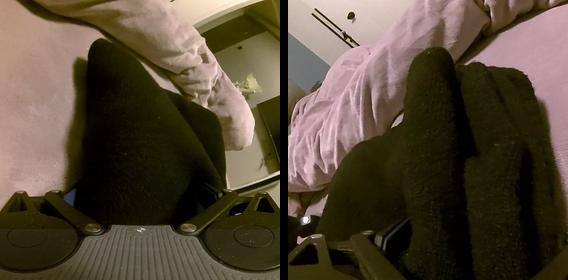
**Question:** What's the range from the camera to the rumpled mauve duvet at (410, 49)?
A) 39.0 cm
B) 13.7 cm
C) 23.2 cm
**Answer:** A)

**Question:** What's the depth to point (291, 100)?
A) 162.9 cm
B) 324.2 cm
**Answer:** A)

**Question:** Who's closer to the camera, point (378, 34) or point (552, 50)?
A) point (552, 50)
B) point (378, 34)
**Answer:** A)

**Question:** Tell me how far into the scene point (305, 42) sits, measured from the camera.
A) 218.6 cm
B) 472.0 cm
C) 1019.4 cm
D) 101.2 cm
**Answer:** A)

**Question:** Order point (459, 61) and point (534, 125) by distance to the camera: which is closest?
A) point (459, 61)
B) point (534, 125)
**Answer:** B)

